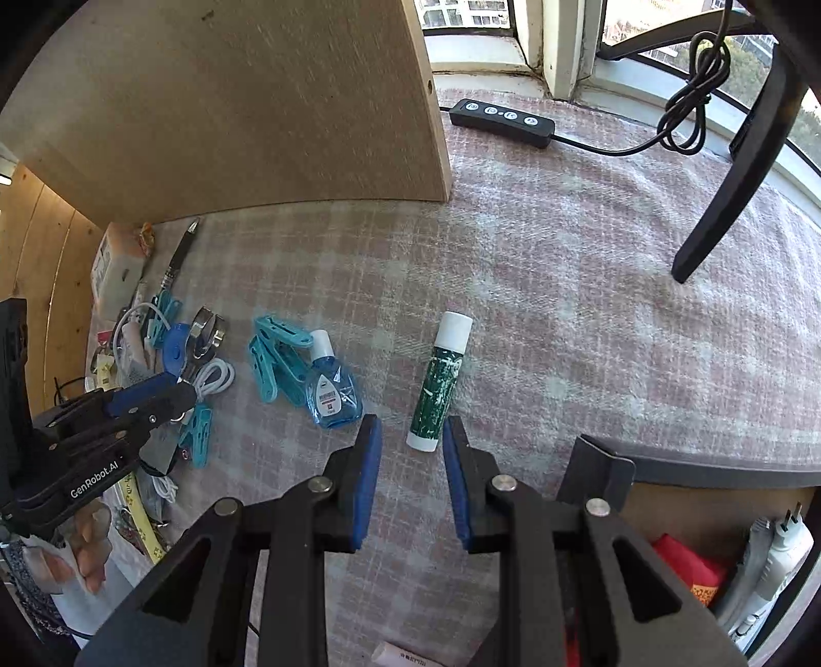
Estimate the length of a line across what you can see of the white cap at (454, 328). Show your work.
Actual size ≈ 1.8 cm
Edge pixels: (448, 349), (459, 313)
Size in the image = √((459 - 448)² + (349 - 313)²) = 38 px
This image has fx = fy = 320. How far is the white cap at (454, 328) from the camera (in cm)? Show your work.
Distance from the camera = focal length · actual size / size in the image = 320 · 1.8 / 38 = 15.2 cm
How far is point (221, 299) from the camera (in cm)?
21.1
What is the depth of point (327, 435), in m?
0.176
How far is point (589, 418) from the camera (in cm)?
14.1
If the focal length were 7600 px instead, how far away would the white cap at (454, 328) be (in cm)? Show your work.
Distance from the camera = focal length · actual size / size in the image = 7600 · 1.8 / 38 = 360.0 cm
